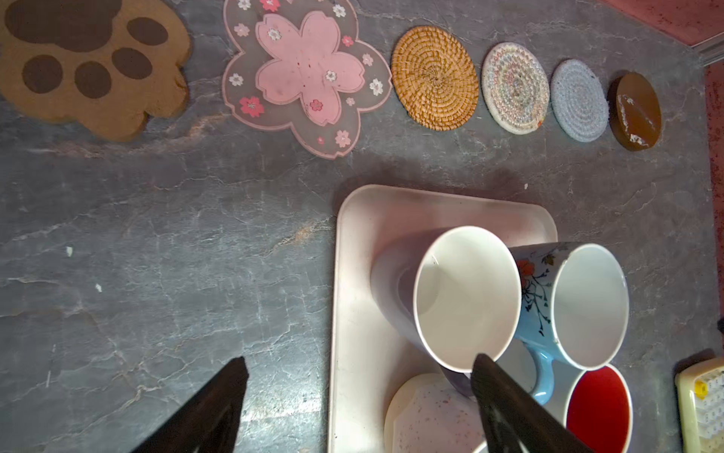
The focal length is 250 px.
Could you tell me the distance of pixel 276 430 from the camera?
0.676 feet

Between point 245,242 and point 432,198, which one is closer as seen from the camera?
point 245,242

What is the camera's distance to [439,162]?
27.4cm

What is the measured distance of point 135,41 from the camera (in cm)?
18.8

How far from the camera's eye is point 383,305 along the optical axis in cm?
21.1

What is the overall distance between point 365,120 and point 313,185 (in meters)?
0.080

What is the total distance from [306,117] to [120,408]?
24.4 cm

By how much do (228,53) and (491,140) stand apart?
281 millimetres

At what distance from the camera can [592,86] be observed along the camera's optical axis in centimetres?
35.6

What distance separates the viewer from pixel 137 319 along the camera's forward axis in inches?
7.14

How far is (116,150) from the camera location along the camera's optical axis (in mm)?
184

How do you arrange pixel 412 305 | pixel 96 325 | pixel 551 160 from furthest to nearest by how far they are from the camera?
pixel 551 160 → pixel 96 325 → pixel 412 305

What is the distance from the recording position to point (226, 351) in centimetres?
19.8

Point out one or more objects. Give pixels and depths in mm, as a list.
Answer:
- beige rectangular tray (376, 219): 241 mm

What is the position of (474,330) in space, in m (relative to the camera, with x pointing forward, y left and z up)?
(0.195, -0.088, -0.075)

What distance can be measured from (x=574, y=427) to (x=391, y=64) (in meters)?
0.372

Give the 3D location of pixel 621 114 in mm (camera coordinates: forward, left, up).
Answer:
(365, -377, 148)

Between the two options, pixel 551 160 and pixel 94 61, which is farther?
pixel 551 160
